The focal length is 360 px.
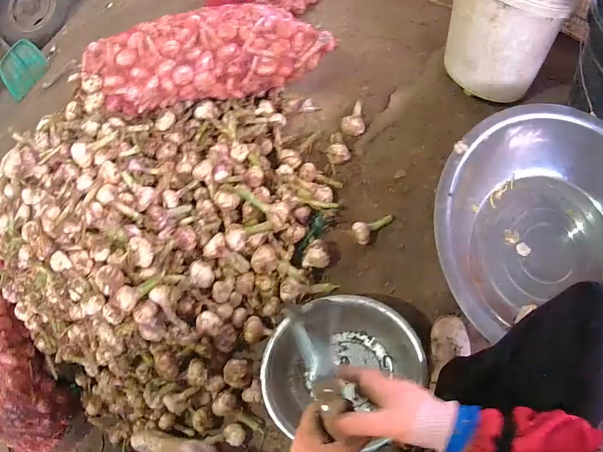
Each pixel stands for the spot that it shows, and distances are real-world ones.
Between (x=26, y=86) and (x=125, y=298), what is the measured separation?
2.759 metres

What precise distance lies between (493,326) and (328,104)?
76.0 cm

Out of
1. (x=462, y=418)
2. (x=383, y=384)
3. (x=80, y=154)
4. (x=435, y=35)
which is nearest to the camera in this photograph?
(x=462, y=418)

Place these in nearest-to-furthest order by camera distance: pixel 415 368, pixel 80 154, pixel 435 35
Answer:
pixel 415 368, pixel 80 154, pixel 435 35

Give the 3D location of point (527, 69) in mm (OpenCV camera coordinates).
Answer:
(571, -402, 720)

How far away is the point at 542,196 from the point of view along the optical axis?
2.536 ft

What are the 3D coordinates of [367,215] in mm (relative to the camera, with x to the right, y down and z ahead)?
(160, -26, 866)

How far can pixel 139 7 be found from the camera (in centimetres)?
193.9

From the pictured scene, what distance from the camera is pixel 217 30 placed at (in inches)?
33.21

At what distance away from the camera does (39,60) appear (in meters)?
2.080

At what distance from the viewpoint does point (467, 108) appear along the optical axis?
907 millimetres

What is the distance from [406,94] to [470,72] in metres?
0.225

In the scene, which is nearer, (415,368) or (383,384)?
(383,384)

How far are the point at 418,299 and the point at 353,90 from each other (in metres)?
0.648

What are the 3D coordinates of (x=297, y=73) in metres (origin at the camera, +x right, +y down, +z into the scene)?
(-0.014, -0.429, 0.948)

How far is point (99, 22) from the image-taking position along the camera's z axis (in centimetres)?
218.1

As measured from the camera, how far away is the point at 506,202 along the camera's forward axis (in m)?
0.793

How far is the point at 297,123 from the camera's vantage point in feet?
3.332

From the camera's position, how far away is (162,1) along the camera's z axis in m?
1.831

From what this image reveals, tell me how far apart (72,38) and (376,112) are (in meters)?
2.803

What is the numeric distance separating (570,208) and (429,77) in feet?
1.878

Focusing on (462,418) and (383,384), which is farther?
(383,384)

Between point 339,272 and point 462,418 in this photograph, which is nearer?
point 462,418
